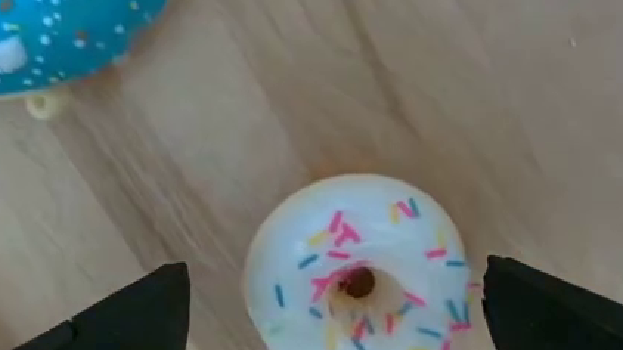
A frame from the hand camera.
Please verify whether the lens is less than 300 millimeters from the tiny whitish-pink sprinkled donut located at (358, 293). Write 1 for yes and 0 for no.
1
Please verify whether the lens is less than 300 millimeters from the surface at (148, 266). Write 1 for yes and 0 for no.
1
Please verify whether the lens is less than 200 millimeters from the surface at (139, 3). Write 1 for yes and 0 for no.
1
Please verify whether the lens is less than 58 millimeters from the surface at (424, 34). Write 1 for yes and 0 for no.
0
